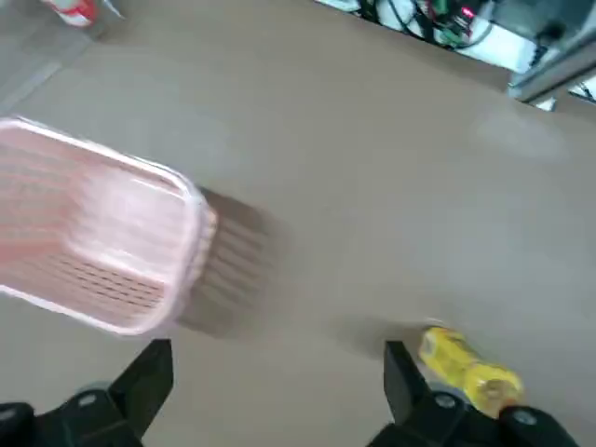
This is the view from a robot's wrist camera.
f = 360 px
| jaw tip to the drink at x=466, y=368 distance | 13.2 inches. |
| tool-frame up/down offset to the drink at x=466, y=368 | Down by 5.4 inches. |
